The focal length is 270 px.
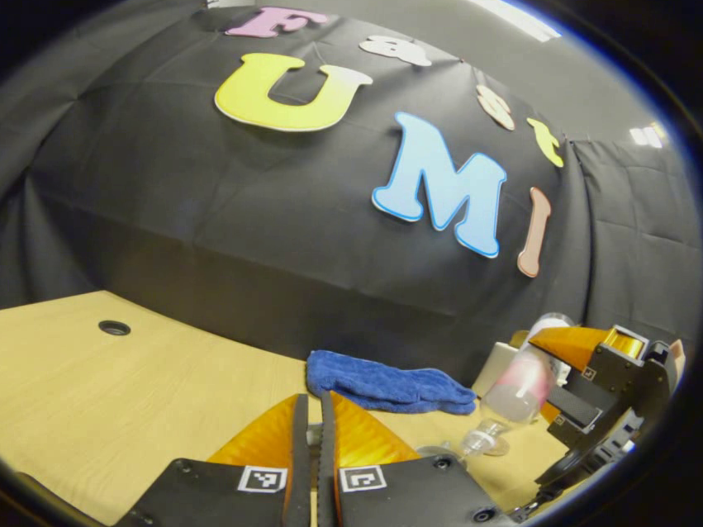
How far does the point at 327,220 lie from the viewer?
517 millimetres

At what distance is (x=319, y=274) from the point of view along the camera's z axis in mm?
510

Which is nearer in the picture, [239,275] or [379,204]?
[239,275]

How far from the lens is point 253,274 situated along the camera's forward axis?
0.478 meters

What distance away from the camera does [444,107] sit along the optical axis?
0.618 metres

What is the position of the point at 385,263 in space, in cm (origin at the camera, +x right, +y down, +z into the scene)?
(7.1, -0.2, 54.5)

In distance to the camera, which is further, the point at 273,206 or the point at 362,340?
the point at 362,340

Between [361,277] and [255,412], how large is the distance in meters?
0.351

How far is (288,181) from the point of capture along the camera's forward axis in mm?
499

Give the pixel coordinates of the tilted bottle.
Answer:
(518, 387)

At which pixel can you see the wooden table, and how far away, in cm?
[113, 404], 13.9 cm

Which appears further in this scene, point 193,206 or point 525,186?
point 525,186

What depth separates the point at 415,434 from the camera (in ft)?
1.012

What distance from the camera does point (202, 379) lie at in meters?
0.280

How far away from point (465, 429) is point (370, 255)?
0.428m

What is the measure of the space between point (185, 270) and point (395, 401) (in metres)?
0.480

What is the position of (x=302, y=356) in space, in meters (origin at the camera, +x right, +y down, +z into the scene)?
(-0.096, 0.216, 0.503)

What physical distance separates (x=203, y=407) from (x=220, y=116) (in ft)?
1.951

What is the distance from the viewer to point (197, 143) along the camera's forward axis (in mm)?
425
